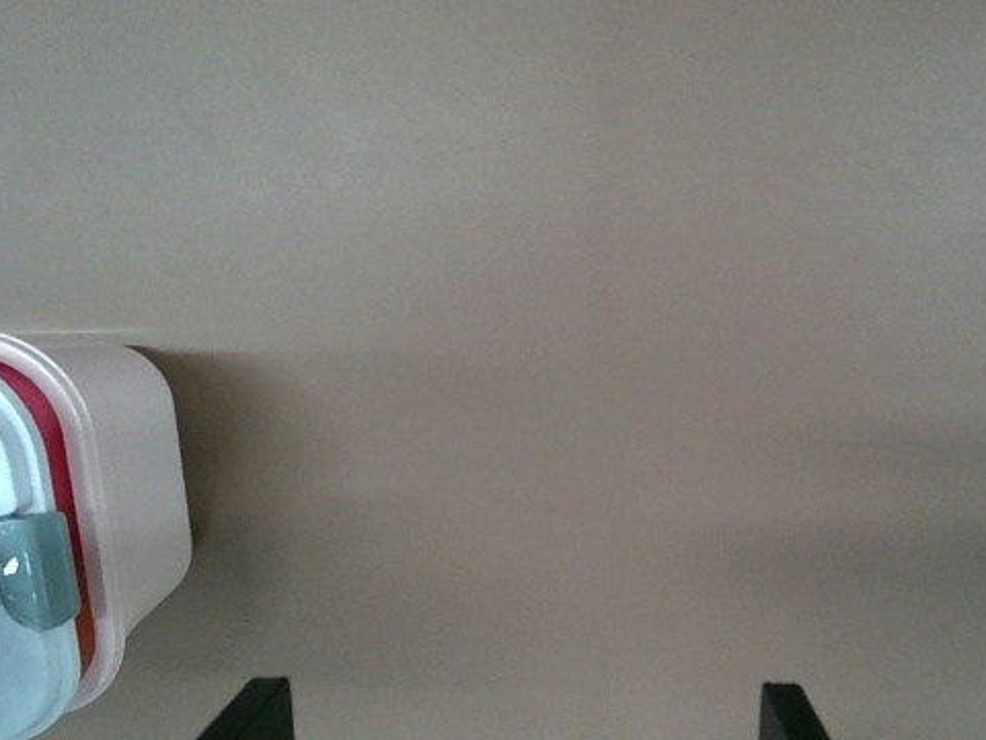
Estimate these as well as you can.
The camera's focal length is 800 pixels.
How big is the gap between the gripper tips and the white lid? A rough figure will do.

41 centimeters

